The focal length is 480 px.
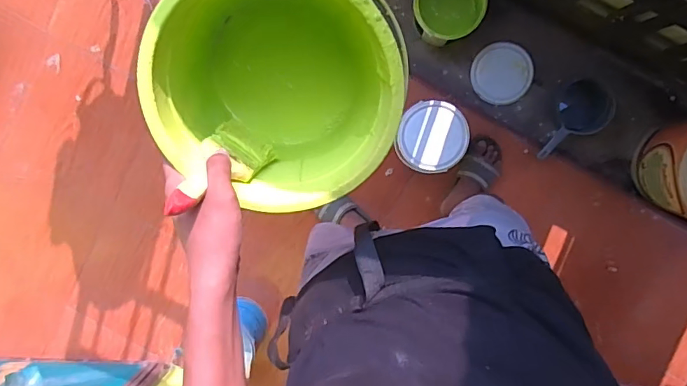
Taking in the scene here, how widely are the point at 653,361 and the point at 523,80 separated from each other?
3.252 feet

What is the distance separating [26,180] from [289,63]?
4.634 ft

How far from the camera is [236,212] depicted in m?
0.421

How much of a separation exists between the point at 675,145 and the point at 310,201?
1.233 meters

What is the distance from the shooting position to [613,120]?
4.621 ft

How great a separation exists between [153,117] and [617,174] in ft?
4.670

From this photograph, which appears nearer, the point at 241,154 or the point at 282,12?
the point at 241,154

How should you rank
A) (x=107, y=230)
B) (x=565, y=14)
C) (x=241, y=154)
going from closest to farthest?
(x=241, y=154) → (x=565, y=14) → (x=107, y=230)

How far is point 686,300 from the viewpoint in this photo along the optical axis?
1.494 m

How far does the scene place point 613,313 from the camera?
1500 millimetres

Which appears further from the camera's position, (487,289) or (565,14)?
(565,14)

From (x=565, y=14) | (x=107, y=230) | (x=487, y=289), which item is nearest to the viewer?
(x=487, y=289)

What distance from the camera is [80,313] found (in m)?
1.676

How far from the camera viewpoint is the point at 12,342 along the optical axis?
5.796 ft

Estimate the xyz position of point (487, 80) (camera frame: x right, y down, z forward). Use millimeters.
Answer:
(439, -345, 1458)

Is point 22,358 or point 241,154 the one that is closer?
point 241,154

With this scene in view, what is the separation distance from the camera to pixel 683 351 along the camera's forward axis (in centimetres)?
151.8

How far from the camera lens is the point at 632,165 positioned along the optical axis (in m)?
1.428

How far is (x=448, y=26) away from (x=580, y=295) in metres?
0.923

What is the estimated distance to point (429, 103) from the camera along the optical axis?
1.259 meters

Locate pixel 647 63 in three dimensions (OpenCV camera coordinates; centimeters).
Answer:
(84.4, -36.0, 132.5)

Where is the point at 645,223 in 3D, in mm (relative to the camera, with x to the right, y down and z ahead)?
(923, 93, 1459)

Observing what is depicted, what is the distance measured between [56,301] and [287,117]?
146.2 cm
